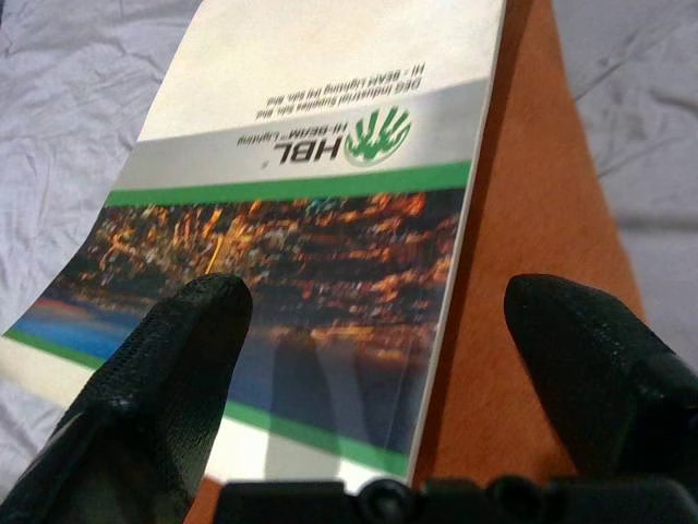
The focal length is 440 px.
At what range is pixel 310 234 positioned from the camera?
0.15 metres

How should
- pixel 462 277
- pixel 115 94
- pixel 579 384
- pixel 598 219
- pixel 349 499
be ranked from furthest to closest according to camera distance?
pixel 115 94 > pixel 598 219 > pixel 462 277 > pixel 579 384 > pixel 349 499

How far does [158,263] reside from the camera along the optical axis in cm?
19.0

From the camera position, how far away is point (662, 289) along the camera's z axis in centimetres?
18.7

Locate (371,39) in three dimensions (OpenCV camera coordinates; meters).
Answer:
(0.009, -0.090, 0.180)

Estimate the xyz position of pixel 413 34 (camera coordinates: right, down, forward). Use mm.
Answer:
(25, -86, 168)

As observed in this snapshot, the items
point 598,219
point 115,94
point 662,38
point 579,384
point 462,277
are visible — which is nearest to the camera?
point 579,384

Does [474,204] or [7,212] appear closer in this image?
[474,204]

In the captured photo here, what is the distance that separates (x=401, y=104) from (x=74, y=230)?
54.2 centimetres

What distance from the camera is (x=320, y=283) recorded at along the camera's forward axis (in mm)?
142

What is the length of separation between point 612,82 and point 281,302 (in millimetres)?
209

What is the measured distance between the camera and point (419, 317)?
0.12m

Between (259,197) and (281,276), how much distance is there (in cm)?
4.1

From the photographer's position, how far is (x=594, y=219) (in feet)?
0.53

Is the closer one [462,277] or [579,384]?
[579,384]

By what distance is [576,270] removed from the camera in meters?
0.15

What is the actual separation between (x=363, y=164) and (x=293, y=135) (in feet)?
0.13

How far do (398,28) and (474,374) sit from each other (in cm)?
13.5

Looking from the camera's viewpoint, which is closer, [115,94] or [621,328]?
[621,328]

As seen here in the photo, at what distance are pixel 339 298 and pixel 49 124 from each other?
2.490 ft

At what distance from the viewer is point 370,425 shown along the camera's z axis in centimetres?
11.4

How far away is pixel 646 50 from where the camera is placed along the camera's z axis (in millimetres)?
226

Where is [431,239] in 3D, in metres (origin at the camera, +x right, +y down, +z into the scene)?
(0.024, -0.005, 0.130)
